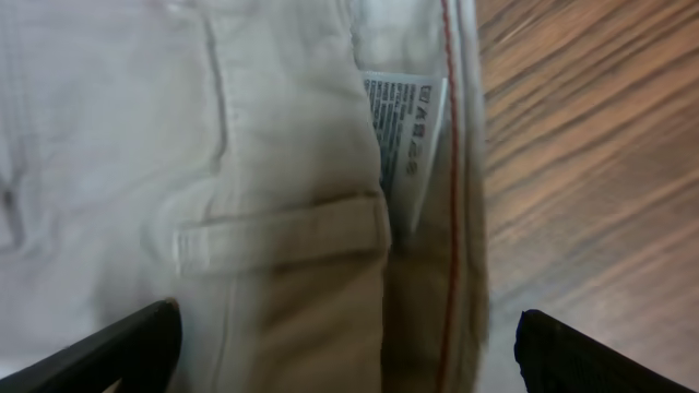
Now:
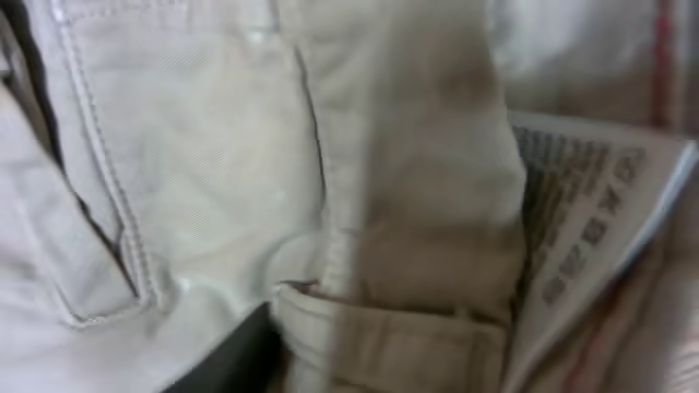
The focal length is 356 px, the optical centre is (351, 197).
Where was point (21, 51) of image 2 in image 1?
out of view
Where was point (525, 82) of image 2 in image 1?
[384, 55]
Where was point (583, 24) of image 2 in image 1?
[419, 18]
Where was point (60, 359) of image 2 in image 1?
out of view
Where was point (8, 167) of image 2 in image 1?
out of view
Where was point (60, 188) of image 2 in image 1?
out of view
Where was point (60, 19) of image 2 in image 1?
out of view
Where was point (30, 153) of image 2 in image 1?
out of view
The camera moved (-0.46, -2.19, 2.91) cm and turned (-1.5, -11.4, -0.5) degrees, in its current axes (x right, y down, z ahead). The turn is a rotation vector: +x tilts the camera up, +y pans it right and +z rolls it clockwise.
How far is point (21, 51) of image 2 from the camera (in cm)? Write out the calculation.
In image 1: out of view, so can't triangulate
Estimated depth ~ 12.0 cm
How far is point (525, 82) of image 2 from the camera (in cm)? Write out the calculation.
In image 1: (384, 55)
Lens distortion: small
With the camera's turn undone = (384, 55) rotated by (1.5, 11.4, 0.5) degrees = (460, 39)
Disparity in x = 460 - 525 = -65 px
Pixels from centre = 460 - 351 = 109 px
Depth = (focal length * move right - pixels from centre * move ahead) / disparity = (356 * (-0.46) - 109 * 2.91) / (-65) = (-163.76 - 317.19) / (-65) = -480.95 / (-65) = 7.4 cm
